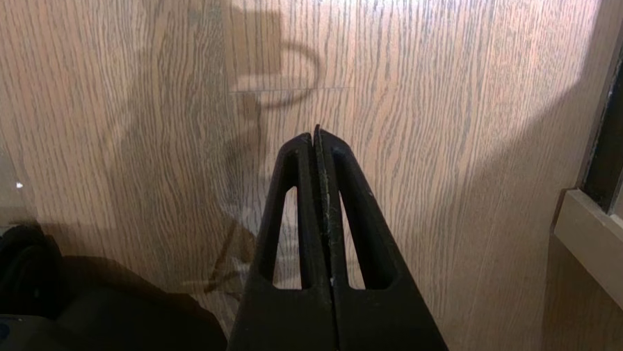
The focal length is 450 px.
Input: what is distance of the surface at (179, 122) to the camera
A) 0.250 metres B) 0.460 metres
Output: B
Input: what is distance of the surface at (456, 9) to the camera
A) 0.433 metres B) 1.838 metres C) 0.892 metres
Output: A
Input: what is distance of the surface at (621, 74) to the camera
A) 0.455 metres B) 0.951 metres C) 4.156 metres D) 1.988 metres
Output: A
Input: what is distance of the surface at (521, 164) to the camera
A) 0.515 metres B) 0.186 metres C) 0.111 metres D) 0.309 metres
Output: A
